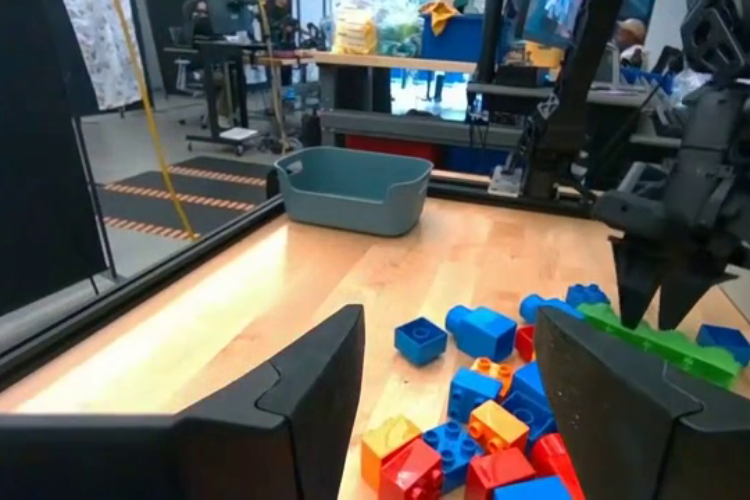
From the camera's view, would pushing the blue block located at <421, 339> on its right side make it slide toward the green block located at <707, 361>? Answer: no
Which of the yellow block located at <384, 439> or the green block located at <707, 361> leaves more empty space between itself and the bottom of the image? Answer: the green block
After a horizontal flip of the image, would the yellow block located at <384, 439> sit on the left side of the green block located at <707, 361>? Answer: no
